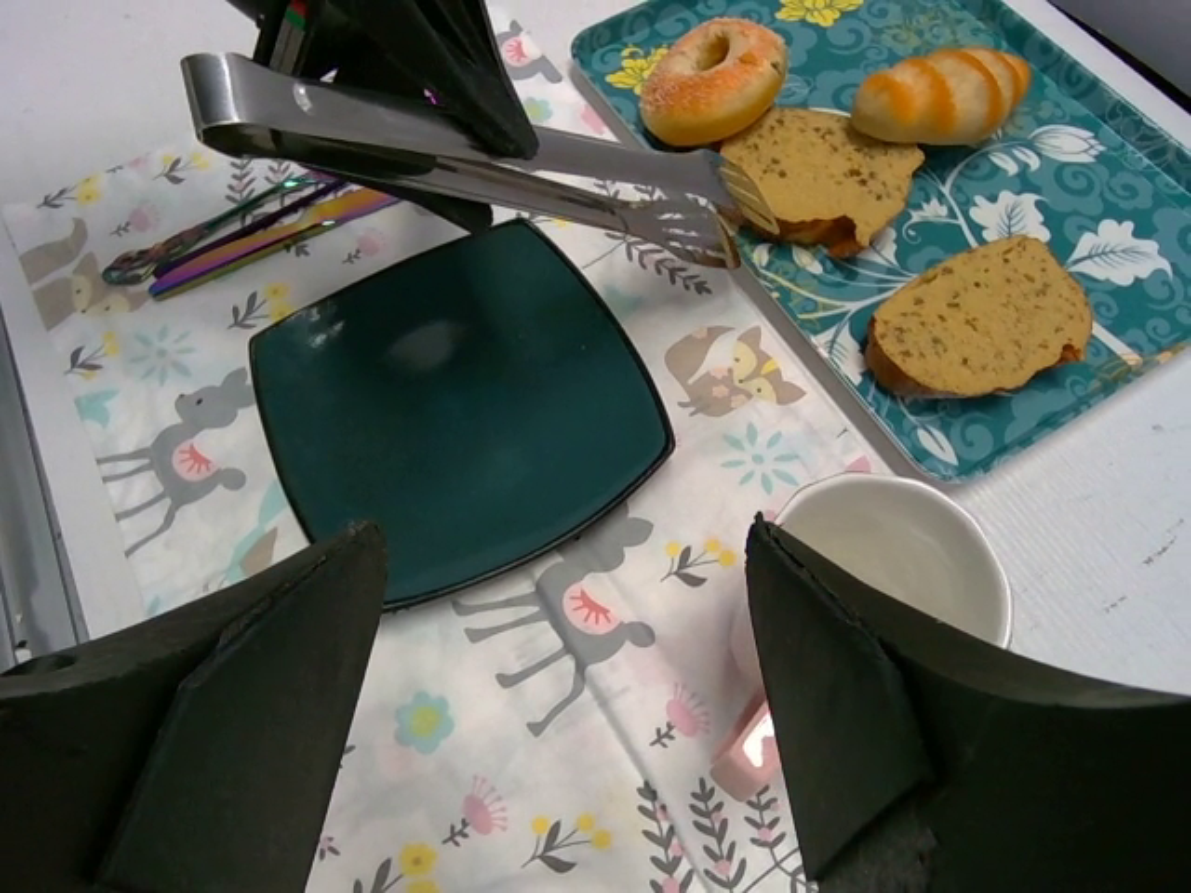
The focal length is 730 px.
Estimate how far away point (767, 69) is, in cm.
40.4
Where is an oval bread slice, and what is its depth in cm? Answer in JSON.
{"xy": [985, 317], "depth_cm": 37.0}
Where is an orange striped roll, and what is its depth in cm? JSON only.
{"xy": [940, 90], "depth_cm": 39.6}
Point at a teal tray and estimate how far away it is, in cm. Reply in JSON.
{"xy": [1080, 207], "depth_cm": 42.4}
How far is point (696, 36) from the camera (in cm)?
43.4
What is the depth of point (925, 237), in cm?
42.0
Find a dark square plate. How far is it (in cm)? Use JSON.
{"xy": [449, 391], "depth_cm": 37.6}
